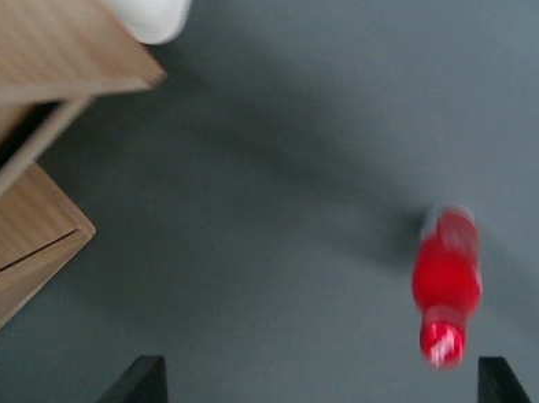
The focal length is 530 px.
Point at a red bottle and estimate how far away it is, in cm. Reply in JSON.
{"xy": [447, 287], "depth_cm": 36.7}
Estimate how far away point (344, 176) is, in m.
0.502
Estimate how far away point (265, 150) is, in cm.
50.9
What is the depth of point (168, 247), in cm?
56.4
